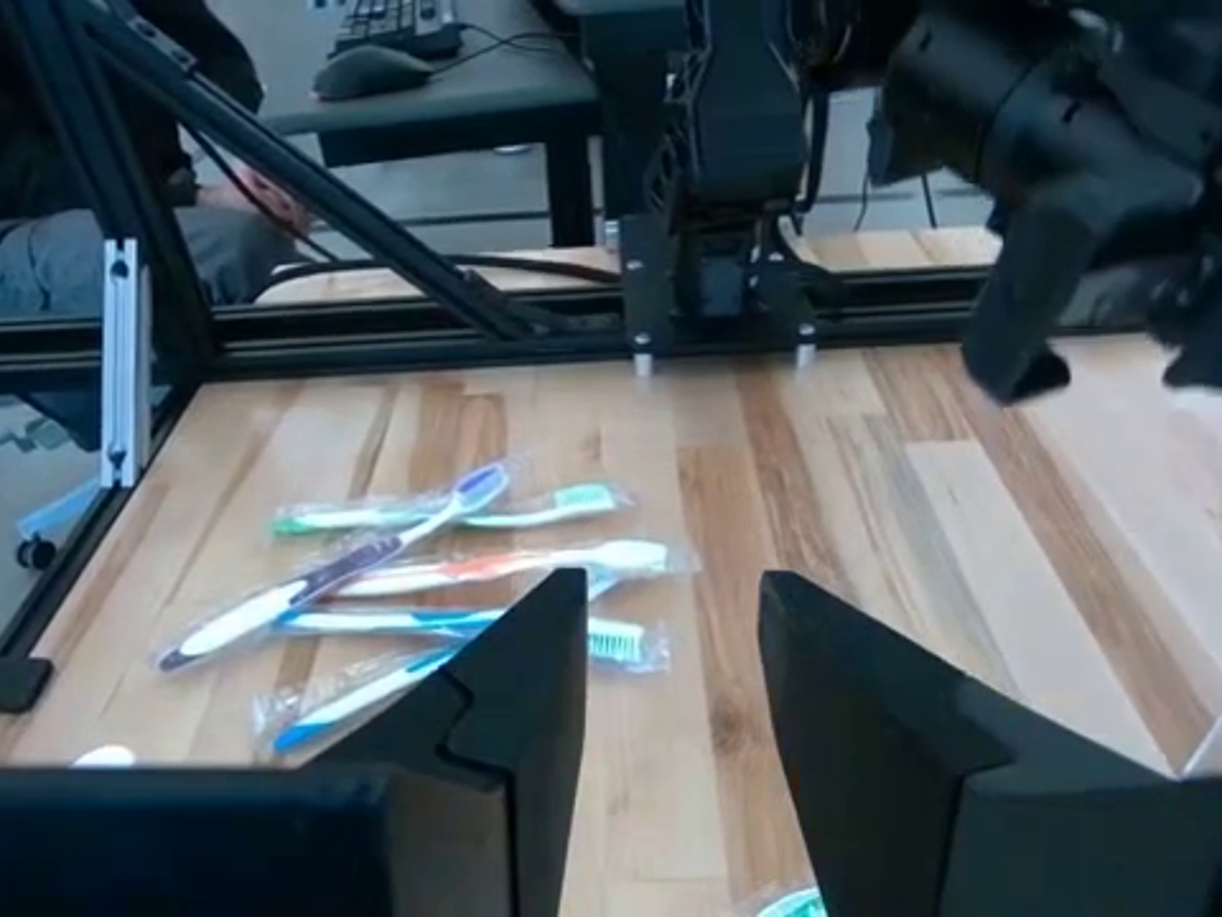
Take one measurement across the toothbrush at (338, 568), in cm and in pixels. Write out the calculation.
Actual size ≈ 18.7 cm
Edges: (160, 669), (508, 472)
Size in pixels = sqrt((508 - 160)^2 + (669 - 472)^2) = 400 px
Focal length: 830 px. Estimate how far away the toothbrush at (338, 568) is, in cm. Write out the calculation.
Depth = focal length * actual size / size in pixels = 830 * 18.7 / 400 = 38.8 cm
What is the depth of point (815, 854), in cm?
8.6
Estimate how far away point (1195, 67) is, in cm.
19.2
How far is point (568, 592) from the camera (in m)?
0.097
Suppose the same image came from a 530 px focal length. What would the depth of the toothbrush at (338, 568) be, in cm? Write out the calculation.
Depth = focal length * actual size / size in pixels = 530 * 18.7 / 400 = 24.8 cm
